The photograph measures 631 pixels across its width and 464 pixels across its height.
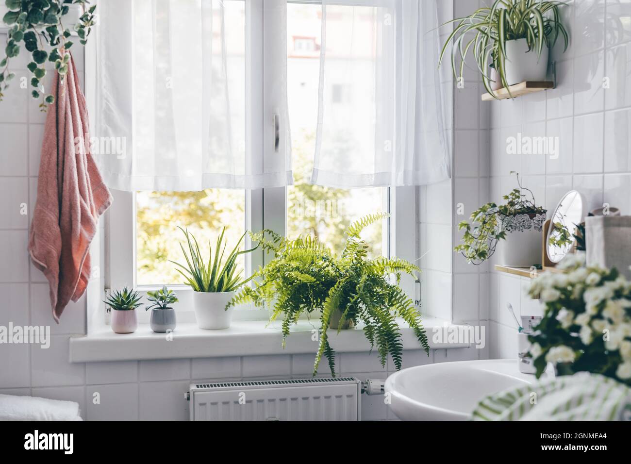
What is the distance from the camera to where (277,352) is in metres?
1.96

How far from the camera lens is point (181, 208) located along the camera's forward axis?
6.99 feet

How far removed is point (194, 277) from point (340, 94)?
31.0 inches

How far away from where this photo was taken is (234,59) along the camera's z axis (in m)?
2.04

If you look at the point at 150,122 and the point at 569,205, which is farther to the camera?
the point at 150,122

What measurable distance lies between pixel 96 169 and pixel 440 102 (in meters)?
1.16

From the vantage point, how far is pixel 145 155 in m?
1.97

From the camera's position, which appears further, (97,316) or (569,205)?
(97,316)

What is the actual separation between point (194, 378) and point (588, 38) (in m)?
1.51

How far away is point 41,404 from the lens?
1728 millimetres

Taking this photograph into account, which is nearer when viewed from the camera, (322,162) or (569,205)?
(569,205)

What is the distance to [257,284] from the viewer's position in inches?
77.5

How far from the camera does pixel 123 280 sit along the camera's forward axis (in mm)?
2094

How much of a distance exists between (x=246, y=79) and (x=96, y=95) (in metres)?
0.49

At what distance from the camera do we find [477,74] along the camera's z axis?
7.02 ft

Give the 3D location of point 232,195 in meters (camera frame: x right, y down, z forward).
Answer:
(-0.29, -0.13, 2.17)

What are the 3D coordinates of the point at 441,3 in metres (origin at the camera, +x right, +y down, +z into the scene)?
(0.45, -0.81, 2.18)

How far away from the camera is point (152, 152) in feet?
6.47

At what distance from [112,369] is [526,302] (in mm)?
1301

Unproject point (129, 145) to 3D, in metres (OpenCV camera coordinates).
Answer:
(-0.59, -0.28, 1.95)

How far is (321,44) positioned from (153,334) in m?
1.11
